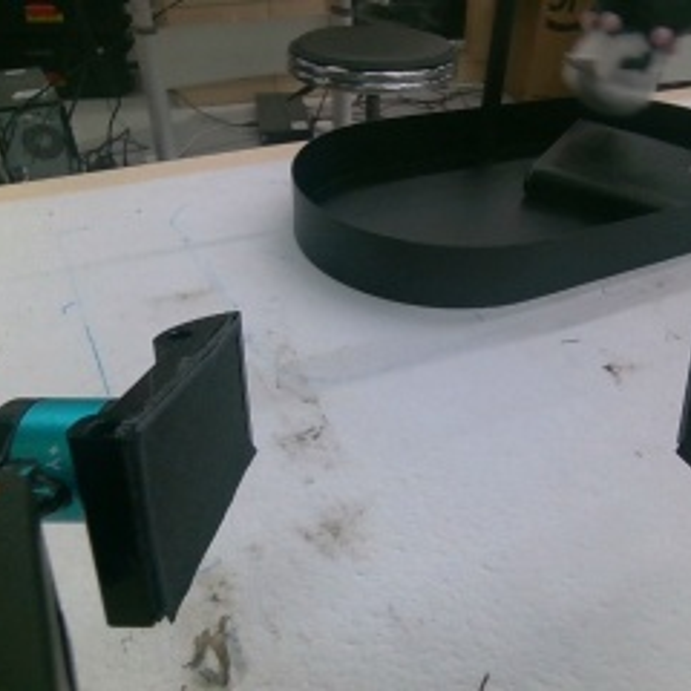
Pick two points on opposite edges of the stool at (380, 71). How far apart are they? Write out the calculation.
Physical size ≈ 30.2 cm
Opposite edges: (292, 71), (453, 71)
Size in pixels = 453 − 292 = 161 px
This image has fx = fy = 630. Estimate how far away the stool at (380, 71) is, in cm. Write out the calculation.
Depth = focal length × physical size / size in pixels = 630 × 30.2 / 161 = 118.2 cm
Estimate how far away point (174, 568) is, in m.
0.075
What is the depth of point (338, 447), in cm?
20.7
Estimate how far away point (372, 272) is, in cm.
27.3
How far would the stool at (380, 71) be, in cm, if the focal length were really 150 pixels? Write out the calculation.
Depth = focal length × physical size / size in pixels = 150 × 30.2 / 161 = 28.1 cm
